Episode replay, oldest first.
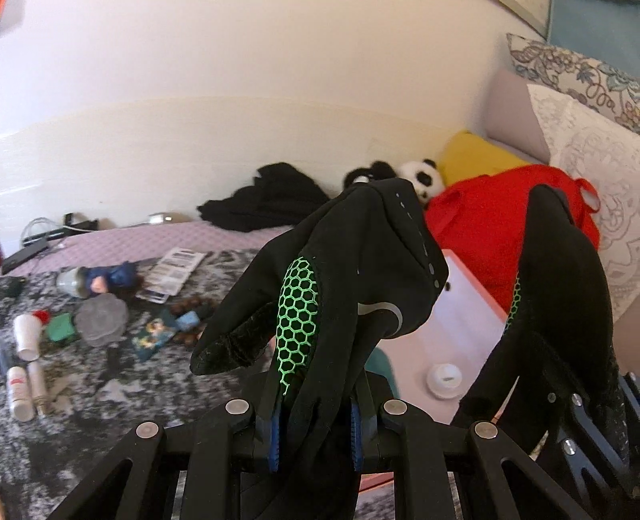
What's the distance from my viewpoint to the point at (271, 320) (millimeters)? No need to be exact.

About 114 millimeters.

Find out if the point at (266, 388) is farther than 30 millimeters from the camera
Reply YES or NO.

YES.

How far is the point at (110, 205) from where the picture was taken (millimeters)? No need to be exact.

About 612 millimeters.

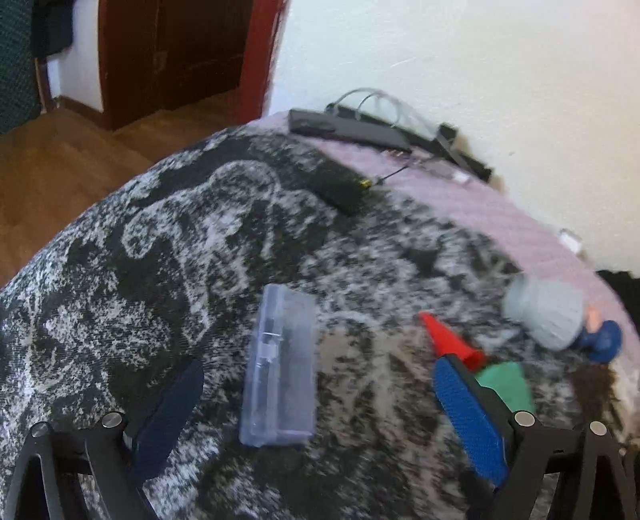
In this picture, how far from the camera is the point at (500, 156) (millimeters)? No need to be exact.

About 356 millimeters.

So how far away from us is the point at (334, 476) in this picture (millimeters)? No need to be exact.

About 112 millimeters.

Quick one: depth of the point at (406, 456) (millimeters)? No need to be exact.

About 125 millimeters.

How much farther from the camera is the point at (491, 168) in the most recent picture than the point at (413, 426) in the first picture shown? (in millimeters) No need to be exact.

317 millimeters.

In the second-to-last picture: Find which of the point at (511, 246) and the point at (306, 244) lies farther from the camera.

The point at (511, 246).

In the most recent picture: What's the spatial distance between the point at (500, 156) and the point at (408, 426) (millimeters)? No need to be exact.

About 467 millimeters.

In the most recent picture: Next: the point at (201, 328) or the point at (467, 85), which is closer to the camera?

The point at (201, 328).

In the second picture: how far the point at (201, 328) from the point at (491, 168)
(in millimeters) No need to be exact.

About 511 millimeters.

